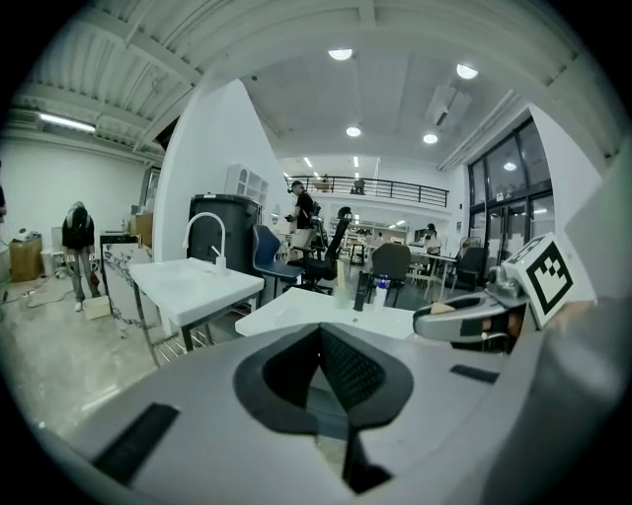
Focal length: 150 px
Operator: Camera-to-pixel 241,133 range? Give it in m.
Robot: 2.14 meters
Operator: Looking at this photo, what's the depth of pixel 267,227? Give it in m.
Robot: 1.48 meters
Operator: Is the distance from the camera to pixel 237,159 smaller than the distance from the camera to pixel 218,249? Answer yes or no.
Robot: no
